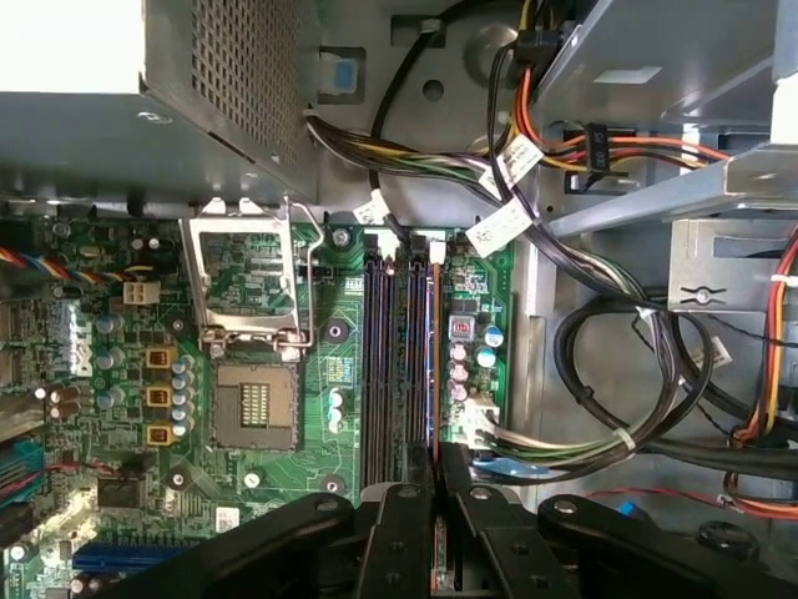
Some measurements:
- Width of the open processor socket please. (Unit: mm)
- 40 mm.
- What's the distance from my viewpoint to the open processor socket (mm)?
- 235 mm.
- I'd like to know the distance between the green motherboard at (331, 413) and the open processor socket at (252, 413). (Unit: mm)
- 38 mm.
